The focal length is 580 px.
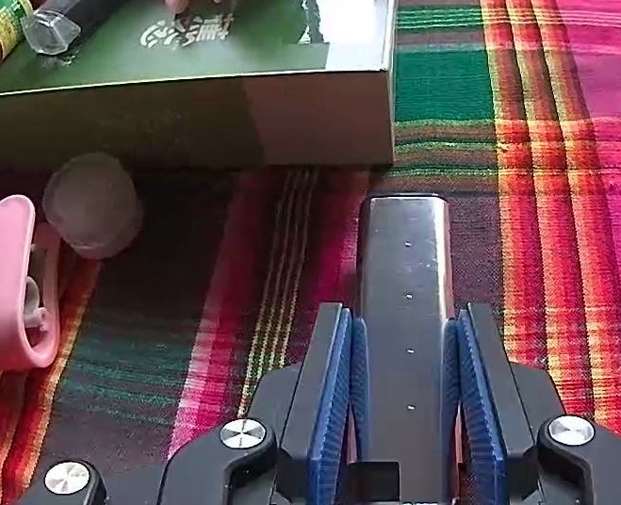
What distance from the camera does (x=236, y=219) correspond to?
16.4 cm

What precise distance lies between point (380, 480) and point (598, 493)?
4.7cm

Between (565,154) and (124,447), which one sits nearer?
(124,447)

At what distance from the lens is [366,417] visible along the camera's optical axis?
110 millimetres

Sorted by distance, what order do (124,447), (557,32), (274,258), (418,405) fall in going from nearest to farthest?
(418,405), (124,447), (274,258), (557,32)

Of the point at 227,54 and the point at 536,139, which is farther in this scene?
the point at 227,54

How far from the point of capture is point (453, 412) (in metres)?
0.108

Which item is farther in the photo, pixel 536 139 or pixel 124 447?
pixel 536 139

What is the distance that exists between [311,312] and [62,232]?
75 millimetres

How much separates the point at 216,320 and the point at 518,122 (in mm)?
106

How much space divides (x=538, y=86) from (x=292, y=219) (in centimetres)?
9.1

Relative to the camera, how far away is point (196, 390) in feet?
0.450

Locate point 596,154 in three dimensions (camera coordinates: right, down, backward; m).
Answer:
(0.084, -0.027, -0.154)

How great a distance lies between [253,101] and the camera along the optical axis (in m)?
0.149

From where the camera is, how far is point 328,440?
0.085 m

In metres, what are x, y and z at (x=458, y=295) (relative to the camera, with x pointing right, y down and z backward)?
(0.036, 0.011, -0.139)

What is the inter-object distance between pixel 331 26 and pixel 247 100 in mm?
74

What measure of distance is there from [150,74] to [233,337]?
0.114m

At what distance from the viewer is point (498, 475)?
0.070 meters

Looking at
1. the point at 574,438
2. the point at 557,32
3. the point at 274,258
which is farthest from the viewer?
the point at 557,32

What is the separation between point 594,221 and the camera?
14.2cm

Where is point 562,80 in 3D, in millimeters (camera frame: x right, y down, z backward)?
(83, -56, -173)

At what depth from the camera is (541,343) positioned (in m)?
0.128
